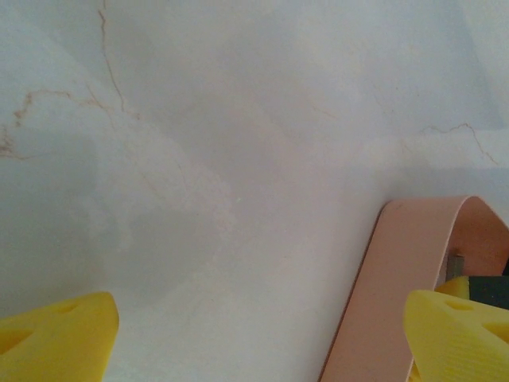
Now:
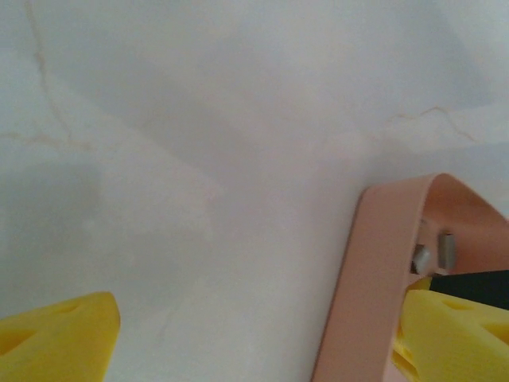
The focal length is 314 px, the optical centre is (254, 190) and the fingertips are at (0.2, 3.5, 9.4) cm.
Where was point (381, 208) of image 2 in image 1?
[406, 222]
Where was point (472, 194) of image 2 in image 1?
[497, 220]
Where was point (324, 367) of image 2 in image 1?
[333, 370]
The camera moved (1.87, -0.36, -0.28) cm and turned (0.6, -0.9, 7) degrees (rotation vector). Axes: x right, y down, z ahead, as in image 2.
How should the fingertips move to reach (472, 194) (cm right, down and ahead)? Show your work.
Same point in image 1: (497, 220)
Lens distortion: small
Without the rotation = (497, 220) rotated by (-0.6, 0.9, -7) degrees = (507, 193)
Shift in x = 507 - 472 = 35 px
Pixels from centre = 507 - 254 = 253 px
Depth = (focal length × move right - pixels from centre × move ahead) / shift = (314 × 1.87 - 253 × (-0.28)) / 35 = (587.18 - (-70.84)) / 35 = 658.02 / 35 = 18.8 cm
Right of the camera ≈ 13.2 cm
Down from the camera ≈ 0.2 cm
From the fingertips = (right, down, depth) - fingertips = (13.2, 0.2, 18.8) - (0.2, 3.5, 9.4) = (13.0, -3.3, 9.4) cm
Would closing now pinch that exact spot? no
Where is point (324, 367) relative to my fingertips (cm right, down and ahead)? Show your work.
Same point in image 1: (333, 370)
Lens distortion: small
Without the rotation = (333, 370) rotated by (-0.6, 0.9, -7) degrees = (361, 364)
Shift in x = 361 - 324 = 37 px
Pixels from centre = 361 - 254 = 107 px
Depth = (focal length × move right - pixels from centre × move ahead) / shift = (314 × 1.87 - 107 × (-0.28)) / 37 = (587.18 - (-29.96)) / 37 = 617.14 / 37 = 16.7 cm
Right of the camera = (x - centre x) × depth / focal length = (324 - 254) × 16.7 / 314 = 3.7 cm
Down from the camera = (y - centre y) × depth / focal length = (367 - 190) × 16.7 / 314 = 9.4 cm
From the fingertips = (right, down, depth) - fingertips = (3.7, 9.4, 16.7) - (0.2, 3.5, 9.4) = (3.5, 5.9, 7.3) cm
Would closing now pinch that exact spot? no
